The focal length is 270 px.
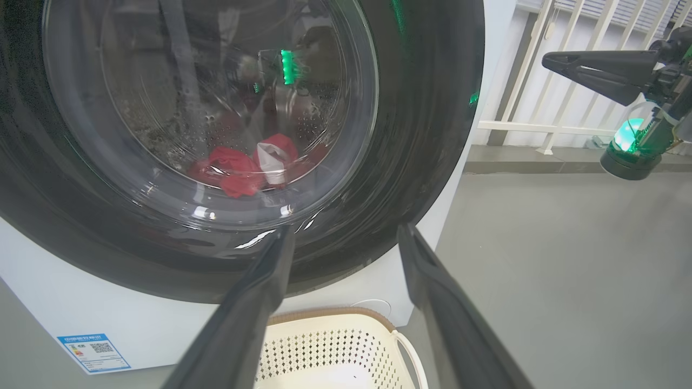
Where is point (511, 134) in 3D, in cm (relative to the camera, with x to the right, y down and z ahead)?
(109.2, -50.1, 172.3)

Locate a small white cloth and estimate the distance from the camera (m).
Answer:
(272, 163), 0.409 m

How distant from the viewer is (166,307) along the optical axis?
0.389 metres

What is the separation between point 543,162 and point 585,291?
3.420ft

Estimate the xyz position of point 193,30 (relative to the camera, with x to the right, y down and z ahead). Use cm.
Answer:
(-17.2, -20.0, 28.2)

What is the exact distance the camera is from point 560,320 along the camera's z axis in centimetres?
66.2

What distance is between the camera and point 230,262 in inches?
13.30

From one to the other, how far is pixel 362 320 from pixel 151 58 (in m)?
0.489

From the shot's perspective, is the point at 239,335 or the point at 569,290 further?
the point at 569,290

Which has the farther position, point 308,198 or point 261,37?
point 308,198

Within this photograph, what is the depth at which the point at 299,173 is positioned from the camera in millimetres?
408

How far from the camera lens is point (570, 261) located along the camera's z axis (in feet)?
2.865

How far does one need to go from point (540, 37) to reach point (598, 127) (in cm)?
77.9

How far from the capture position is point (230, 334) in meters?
0.063

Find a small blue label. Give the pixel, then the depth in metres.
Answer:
(93, 351), 0.406 metres

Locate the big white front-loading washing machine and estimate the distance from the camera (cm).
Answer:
(65, 302), 34.2 cm

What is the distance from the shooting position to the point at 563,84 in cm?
145.9

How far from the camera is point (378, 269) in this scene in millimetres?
456

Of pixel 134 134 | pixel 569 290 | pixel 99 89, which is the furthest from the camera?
pixel 569 290

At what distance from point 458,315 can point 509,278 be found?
2.856 ft
